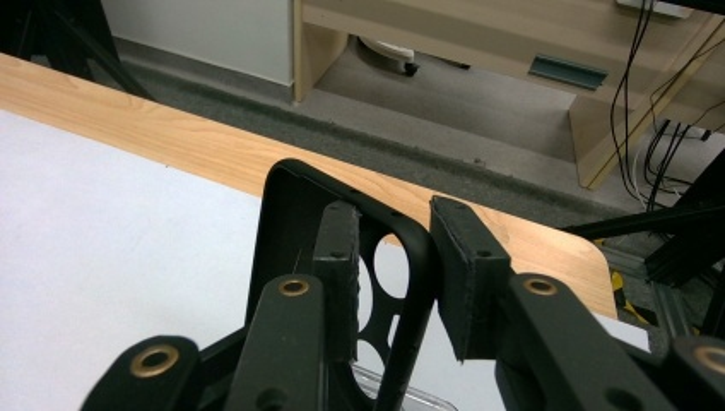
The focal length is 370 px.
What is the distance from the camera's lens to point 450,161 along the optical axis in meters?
1.41

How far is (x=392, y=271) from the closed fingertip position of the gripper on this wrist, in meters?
0.17

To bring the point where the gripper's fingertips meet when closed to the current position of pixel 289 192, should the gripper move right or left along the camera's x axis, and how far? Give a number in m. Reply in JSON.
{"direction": "left", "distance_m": 0.040}

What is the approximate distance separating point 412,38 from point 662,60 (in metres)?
0.71

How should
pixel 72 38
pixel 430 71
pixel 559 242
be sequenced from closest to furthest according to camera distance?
pixel 559 242, pixel 72 38, pixel 430 71

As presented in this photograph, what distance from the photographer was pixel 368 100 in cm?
162.0

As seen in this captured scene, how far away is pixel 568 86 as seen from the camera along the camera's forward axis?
45.69 inches

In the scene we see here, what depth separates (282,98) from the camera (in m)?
1.52

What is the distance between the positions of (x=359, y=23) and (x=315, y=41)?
30.9 cm

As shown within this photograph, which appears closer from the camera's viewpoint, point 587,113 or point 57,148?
point 57,148

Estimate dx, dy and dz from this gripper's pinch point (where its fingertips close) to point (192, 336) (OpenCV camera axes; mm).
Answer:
(-113, 74, 115)

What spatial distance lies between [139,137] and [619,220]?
117.9 cm

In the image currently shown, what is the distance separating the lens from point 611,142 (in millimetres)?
1281

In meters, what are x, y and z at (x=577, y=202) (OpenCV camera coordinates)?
(0.782, -0.007, 1.340)

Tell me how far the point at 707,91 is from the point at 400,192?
119.7 centimetres

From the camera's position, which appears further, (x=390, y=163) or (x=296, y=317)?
(x=390, y=163)

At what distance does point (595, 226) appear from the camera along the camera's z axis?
108.3 cm

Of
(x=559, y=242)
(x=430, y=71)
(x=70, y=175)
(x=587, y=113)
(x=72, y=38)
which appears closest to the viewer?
(x=70, y=175)

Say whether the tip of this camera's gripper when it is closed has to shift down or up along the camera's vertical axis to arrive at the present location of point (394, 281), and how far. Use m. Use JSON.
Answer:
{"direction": "down", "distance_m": 0.050}

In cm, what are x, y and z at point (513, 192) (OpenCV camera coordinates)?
(54.9, -4.4, 133.5)

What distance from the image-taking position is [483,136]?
1.54 m

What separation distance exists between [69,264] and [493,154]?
1434 mm

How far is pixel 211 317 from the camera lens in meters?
0.24

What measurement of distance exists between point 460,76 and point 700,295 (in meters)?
1.30

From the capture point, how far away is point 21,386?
7.82 inches

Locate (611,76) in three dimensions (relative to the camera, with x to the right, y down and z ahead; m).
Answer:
(0.747, -0.384, 1.101)

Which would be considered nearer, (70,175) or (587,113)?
(70,175)
